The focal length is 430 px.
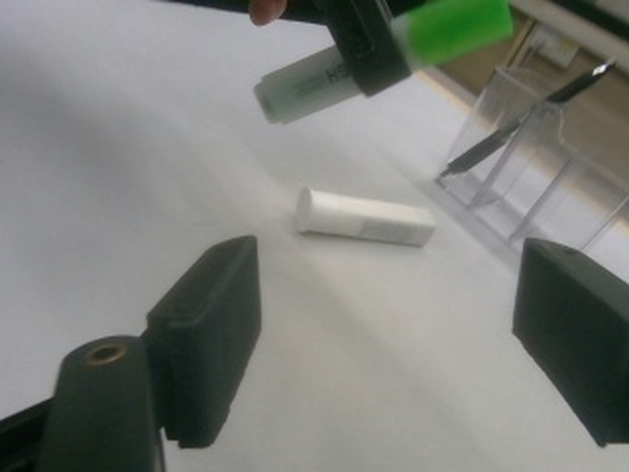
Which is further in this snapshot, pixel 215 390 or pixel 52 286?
pixel 52 286

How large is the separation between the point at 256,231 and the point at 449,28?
14.3cm

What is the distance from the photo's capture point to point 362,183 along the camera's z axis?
0.32 m

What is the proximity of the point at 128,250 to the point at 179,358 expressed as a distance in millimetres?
159

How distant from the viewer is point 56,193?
223mm

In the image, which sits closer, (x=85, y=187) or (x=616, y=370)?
(x=616, y=370)

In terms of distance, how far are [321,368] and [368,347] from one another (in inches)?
1.14

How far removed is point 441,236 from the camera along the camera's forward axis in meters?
0.30

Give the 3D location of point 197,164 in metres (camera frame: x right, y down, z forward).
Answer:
(-0.073, -0.045, 0.276)

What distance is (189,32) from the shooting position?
0.42 m

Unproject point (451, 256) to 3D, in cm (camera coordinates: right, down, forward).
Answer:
(9.4, 1.4, 28.8)

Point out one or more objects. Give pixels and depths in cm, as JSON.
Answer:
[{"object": "white tube", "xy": [364, 217], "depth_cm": 25.6}]

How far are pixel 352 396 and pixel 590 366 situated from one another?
0.424ft

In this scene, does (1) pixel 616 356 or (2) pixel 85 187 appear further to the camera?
(2) pixel 85 187

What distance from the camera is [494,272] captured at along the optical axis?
0.29 m

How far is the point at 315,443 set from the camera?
168 millimetres

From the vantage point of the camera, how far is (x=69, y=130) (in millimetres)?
261

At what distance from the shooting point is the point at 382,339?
21.7cm
